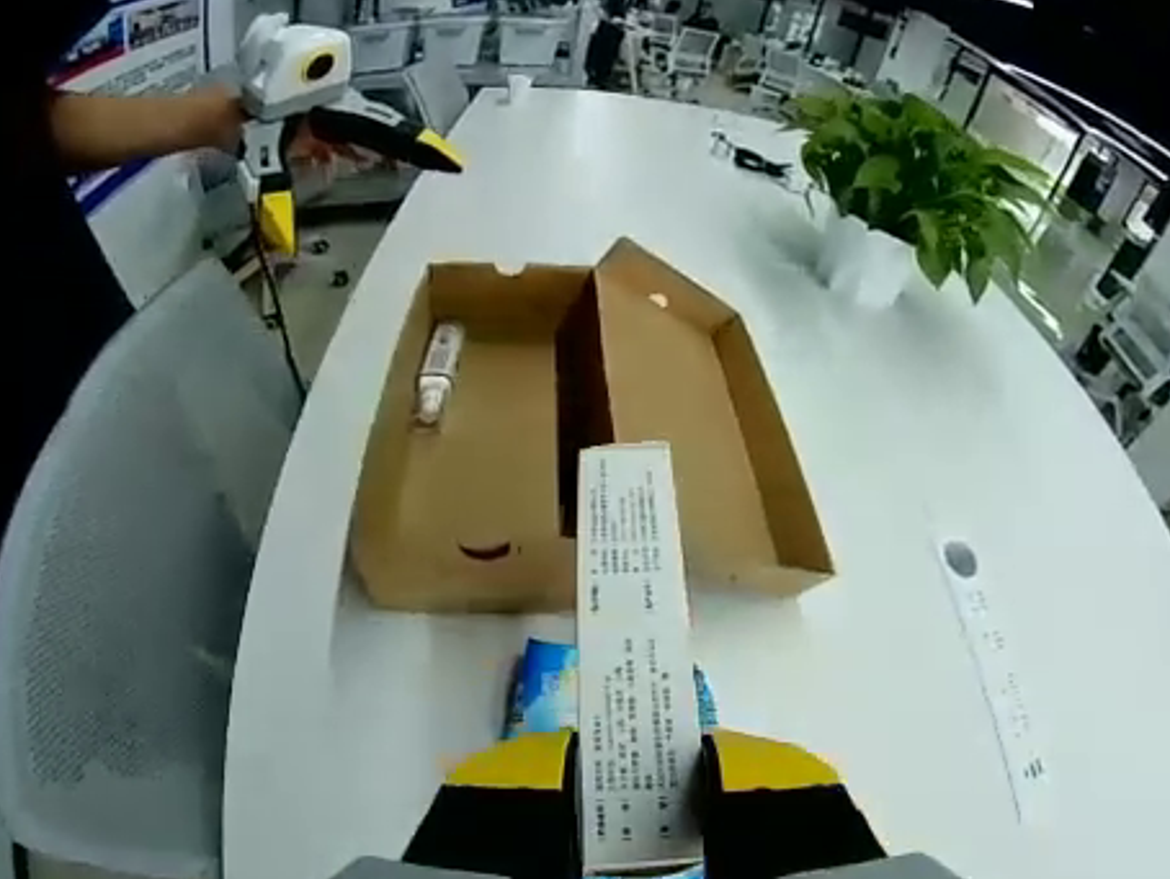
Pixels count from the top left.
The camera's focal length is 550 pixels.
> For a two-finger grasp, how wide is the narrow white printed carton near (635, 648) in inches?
1.0 inches
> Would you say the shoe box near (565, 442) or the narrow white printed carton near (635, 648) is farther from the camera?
the shoe box
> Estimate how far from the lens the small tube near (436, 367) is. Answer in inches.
17.0 inches
